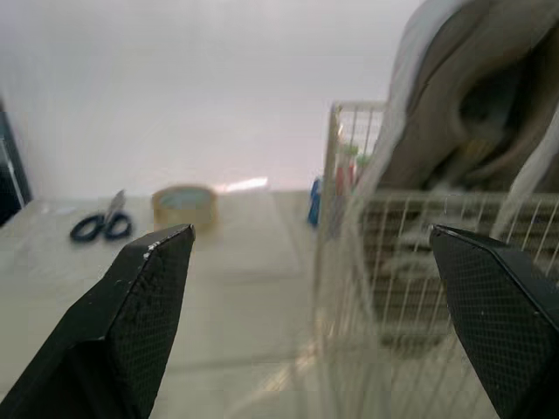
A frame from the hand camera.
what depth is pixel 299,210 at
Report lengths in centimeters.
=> 58.3 cm
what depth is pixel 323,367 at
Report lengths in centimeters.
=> 30.5 cm
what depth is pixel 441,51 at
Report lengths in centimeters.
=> 18.7 cm
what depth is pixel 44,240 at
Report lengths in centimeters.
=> 48.3 cm
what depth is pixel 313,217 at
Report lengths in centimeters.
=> 54.7 cm
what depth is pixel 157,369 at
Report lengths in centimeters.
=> 7.2 cm
